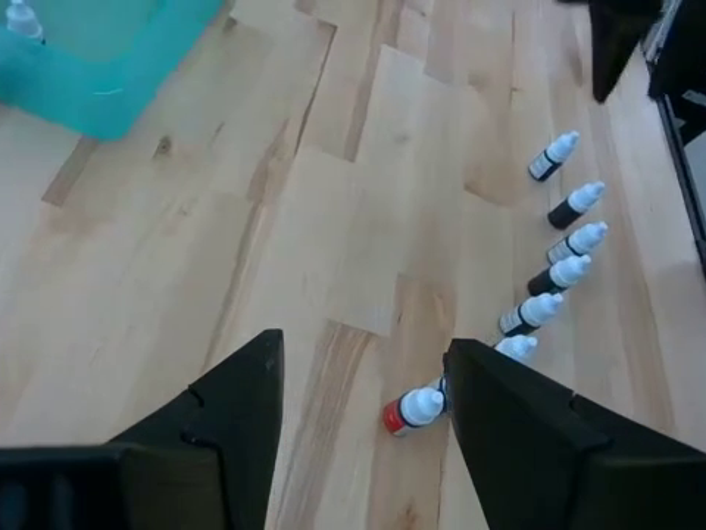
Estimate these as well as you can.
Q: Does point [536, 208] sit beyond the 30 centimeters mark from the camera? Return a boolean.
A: true
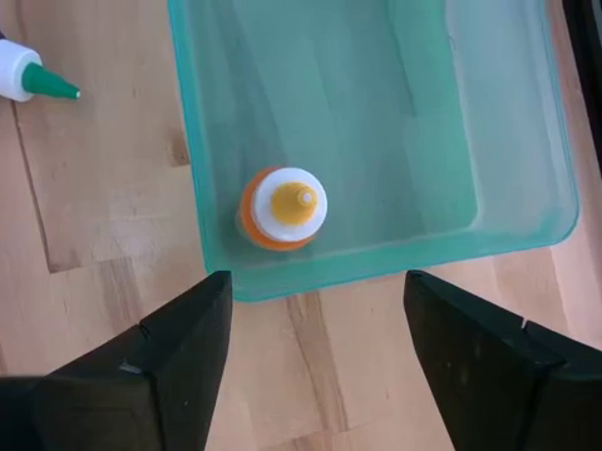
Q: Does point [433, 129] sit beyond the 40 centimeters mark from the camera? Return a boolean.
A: false
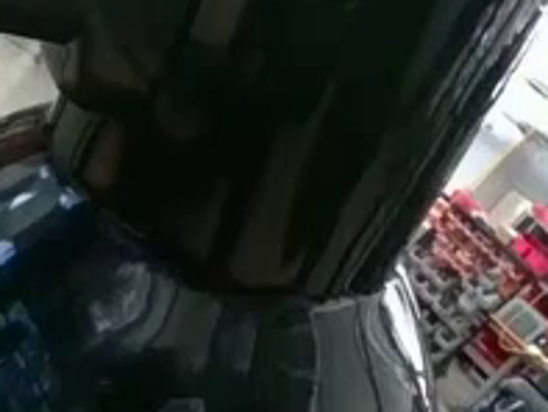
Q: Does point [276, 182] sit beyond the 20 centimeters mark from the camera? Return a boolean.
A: false
